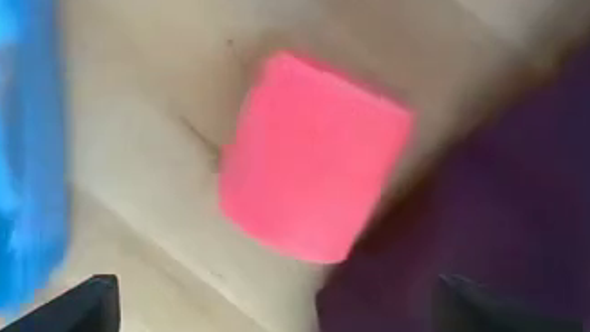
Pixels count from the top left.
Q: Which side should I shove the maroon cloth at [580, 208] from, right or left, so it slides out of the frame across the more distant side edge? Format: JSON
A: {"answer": "right"}
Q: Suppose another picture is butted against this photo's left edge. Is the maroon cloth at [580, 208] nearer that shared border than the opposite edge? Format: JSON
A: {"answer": "no"}
